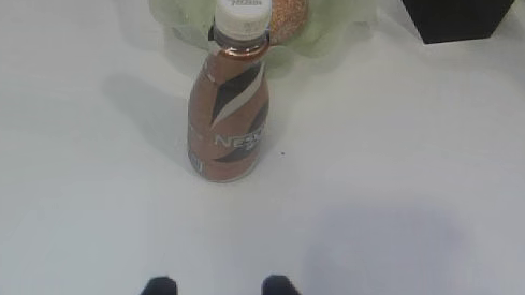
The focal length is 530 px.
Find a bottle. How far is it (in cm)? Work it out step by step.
Position in the image: (228, 99)
Edge pixels: (195, 80), (265, 83)
Size in pixels = sqrt((265 - 195)**2 + (83 - 80)**2) = 70 px
Real size ~ 4.7 cm
Depth = focal length * real size / size in pixels = 530 * 4.7 / 70 = 35.6 cm
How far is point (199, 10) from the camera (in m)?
0.528
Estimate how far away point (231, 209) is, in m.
0.414
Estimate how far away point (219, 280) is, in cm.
38.3
